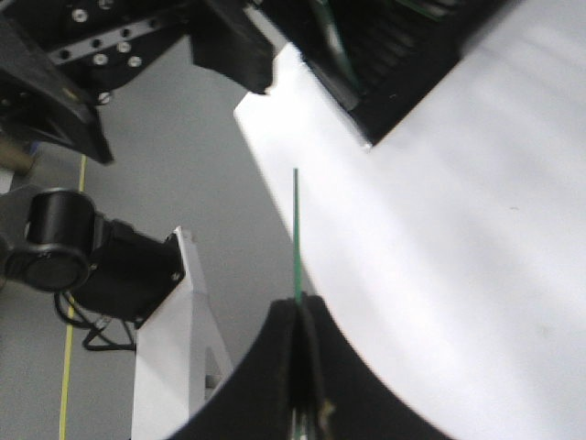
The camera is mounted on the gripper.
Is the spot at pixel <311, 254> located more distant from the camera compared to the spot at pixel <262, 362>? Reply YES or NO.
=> YES
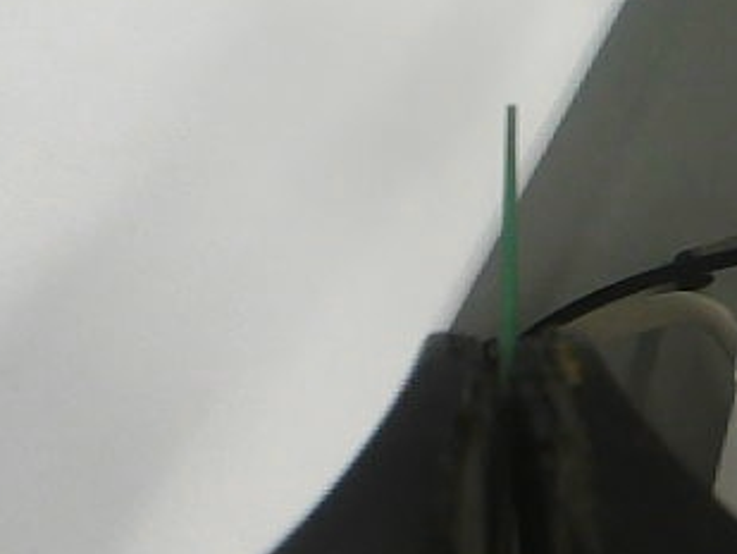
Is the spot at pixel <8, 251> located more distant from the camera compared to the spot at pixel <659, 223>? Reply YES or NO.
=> NO
